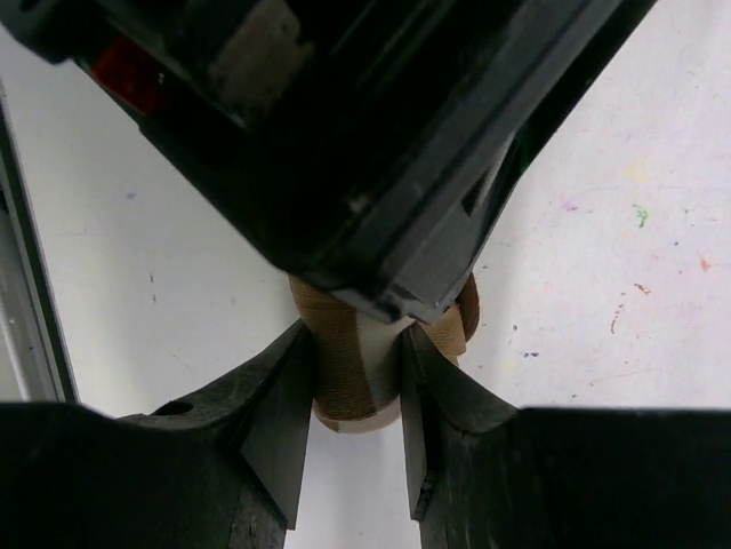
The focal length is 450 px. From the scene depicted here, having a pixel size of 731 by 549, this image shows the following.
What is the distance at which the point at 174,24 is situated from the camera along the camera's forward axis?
3.1 cm

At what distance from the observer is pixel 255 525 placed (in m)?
0.073

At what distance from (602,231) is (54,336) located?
0.206 meters

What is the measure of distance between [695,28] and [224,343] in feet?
0.642

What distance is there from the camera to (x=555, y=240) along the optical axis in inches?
6.67

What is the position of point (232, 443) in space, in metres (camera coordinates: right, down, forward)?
(-0.019, 0.023, 0.060)

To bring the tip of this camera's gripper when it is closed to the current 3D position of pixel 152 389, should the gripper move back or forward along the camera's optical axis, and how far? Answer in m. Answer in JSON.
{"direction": "forward", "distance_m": 0.023}

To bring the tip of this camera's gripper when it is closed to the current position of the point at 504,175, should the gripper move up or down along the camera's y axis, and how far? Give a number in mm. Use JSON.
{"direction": "up", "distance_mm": 37}

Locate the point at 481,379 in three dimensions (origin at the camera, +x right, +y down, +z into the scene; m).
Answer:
(0.045, 0.045, 0.189)

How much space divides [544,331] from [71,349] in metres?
0.182

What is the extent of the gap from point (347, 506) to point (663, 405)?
6.08 inches

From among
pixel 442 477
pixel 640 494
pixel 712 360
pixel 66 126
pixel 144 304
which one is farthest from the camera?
pixel 712 360

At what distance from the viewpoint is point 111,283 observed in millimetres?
155

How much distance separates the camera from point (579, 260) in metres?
0.174

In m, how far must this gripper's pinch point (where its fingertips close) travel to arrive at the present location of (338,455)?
0.077

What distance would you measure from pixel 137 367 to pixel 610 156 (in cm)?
19.0

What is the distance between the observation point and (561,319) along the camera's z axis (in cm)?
18.3

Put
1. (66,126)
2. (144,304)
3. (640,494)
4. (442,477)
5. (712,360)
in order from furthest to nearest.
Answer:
(712,360) → (144,304) → (66,126) → (442,477) → (640,494)

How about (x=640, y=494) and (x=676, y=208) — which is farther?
(x=676, y=208)

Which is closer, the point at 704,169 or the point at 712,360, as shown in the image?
the point at 704,169

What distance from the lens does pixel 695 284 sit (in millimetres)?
185

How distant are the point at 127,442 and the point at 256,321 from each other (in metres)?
0.128

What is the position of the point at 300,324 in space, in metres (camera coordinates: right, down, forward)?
(-0.022, 0.016, 0.136)

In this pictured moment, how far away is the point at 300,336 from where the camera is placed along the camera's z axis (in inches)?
4.87

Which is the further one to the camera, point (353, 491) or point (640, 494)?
point (353, 491)

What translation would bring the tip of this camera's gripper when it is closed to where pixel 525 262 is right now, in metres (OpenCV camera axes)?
(0.063, -0.022, 0.022)

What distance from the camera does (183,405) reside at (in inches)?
3.09
